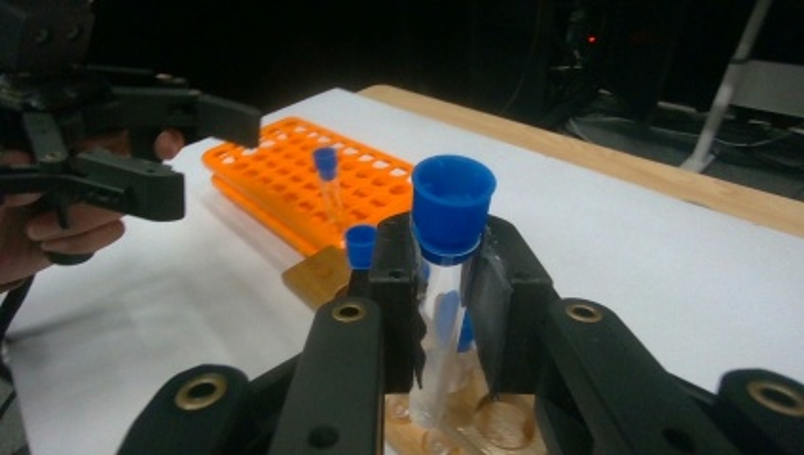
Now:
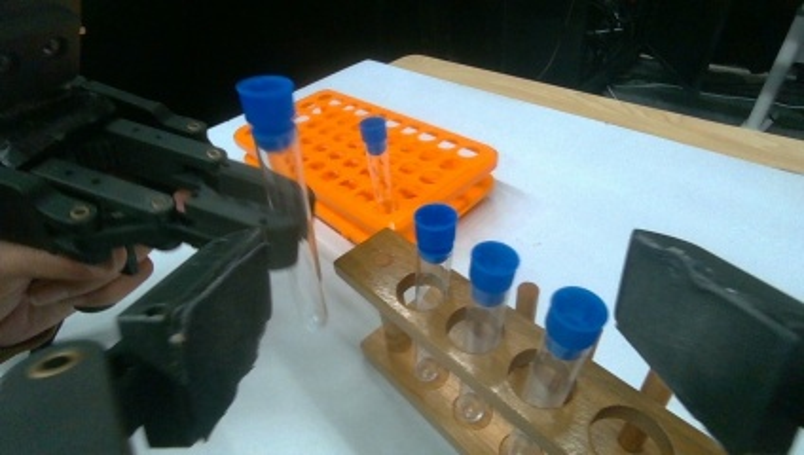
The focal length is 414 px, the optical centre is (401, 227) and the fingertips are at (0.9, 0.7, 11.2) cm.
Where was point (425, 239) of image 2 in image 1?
[354, 255]
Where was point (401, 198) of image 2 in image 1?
[353, 219]
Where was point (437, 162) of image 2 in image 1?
[388, 187]
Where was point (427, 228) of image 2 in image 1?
[355, 245]
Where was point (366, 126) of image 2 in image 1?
[319, 155]
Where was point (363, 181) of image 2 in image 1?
[320, 202]
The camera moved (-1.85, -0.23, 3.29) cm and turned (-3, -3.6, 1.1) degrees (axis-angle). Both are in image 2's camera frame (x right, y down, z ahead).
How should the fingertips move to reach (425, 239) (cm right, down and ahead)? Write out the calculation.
Same point in image 1: (354, 255)
Lens distortion: small
Without the rotation = (354, 255) rotated by (3, 3.6, -1.1) degrees = (381, 234)
Parallax in x = 381 - 425 = -44 px
Pixels from centre = 381 - 401 = -20 px
Depth = (focal length * move right - pixels from centre * move ahead) / parallax = (414 * (-1.85) - (-20) * 3.29) / (-44) = (-765.9 - (-65.8)) / (-44) = -700.1 / (-44) = 15.9 cm
Right of the camera = (x - centre x) * depth / focal length = (425 - 401) * 15.9 / 414 = 0.9 cm
Down from the camera = (y - centre y) * depth / focal length = (239 - 227) * 15.9 / 414 = 0.5 cm
Offset = (right, down, depth) - fingertips = (0.9, 0.5, 15.9) - (0.9, 0.7, 11.2) = (0.0, -0.2, 4.7) cm
Would closing now pinch that exact spot? no
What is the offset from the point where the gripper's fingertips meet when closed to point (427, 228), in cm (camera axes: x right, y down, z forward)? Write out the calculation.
Same point in image 1: (355, 245)
Lens distortion: small
Without the rotation = (355, 245) rotated by (3, 3.6, -1.1) degrees = (381, 224)
Parallax in x = 381 - 427 = -46 px
Pixels from centre = 381 - 401 = -20 px
Depth = (focal length * move right - pixels from centre * move ahead) / parallax = (414 * (-1.85) - (-20) * 3.29) / (-46) = (-765.9 - (-65.8)) / (-46) = -700.1 / (-46) = 15.2 cm
Right of the camera = (x - centre x) * depth / focal length = (427 - 401) * 15.2 / 414 = 1.0 cm
Down from the camera = (y - centre y) * depth / focal length = (228 - 227) * 15.2 / 414 = 0.0 cm
Offset = (right, down, depth) - fingertips = (1.0, 0.0, 15.2) - (0.9, 0.7, 11.2) = (0.1, -0.7, 4.0) cm
Would closing now pinch that exact spot? no
